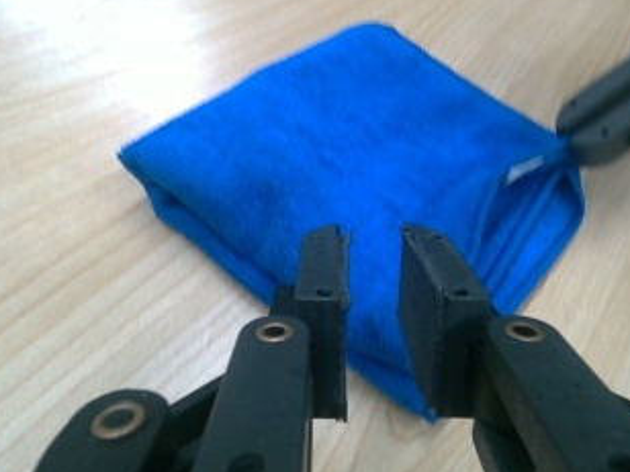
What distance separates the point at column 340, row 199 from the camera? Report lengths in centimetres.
Approx. 17.4 centimetres.

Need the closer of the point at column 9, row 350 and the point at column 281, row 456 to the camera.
The point at column 281, row 456.

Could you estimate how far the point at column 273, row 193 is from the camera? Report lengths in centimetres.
Approx. 16.5 centimetres.

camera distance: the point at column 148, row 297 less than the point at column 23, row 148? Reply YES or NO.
YES.

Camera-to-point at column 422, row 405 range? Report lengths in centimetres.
Approx. 14.1 centimetres.

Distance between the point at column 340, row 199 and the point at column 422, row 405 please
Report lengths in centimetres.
Approx. 8.0 centimetres.

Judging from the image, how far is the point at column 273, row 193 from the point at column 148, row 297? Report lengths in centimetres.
Approx. 5.9 centimetres.

